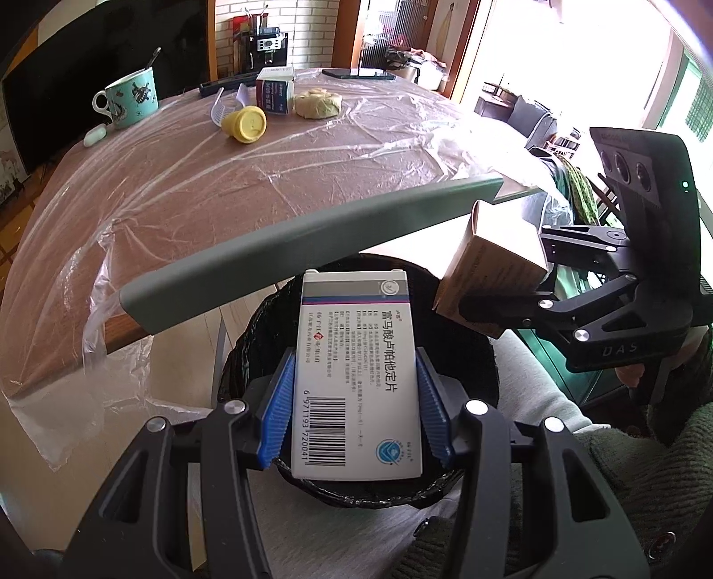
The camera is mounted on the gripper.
Measured from the camera, the closer of the yellow lid at pixel (247, 125) and the blue-white carton at pixel (276, 91) is the yellow lid.
Seen from the camera, the tan box at pixel (499, 263) lies at a depth of 12.0 cm.
The depth gap between the white medicine box at pixel (357, 374) and the farther black-lined trash bin at pixel (473, 374) is 14.8 cm.
In this image, the depth of point (376, 292) is roughly 12.4 cm.
The image puts point (319, 313) at a depth of 11.9 cm.
Comparing point (454, 400) and point (545, 115), the smaller distance from the camera belongs to point (454, 400).
